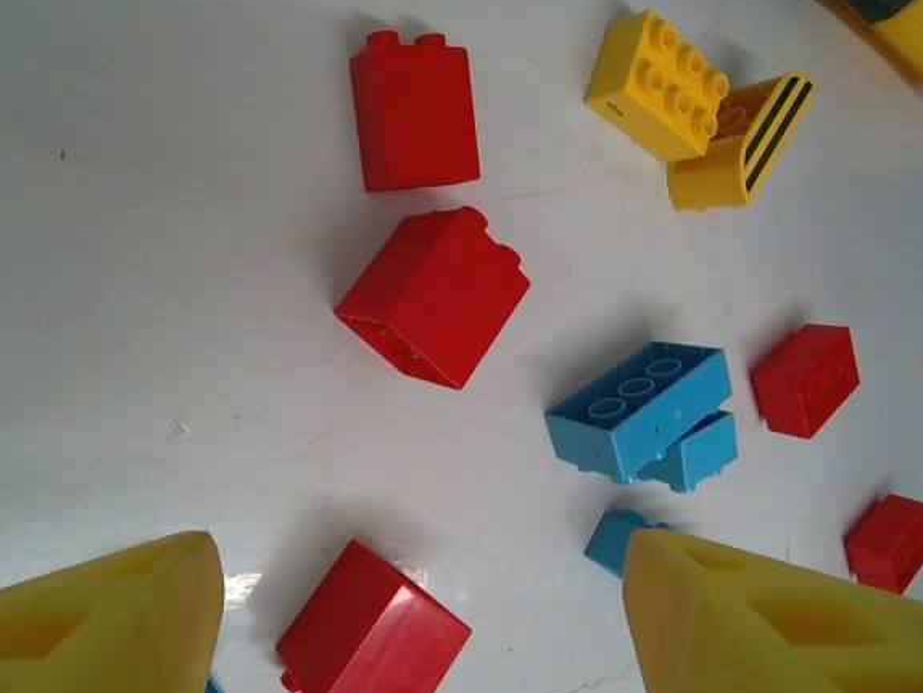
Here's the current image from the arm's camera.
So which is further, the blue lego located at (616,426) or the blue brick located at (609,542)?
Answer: blue brick
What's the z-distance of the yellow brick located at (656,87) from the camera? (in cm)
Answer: 21.6
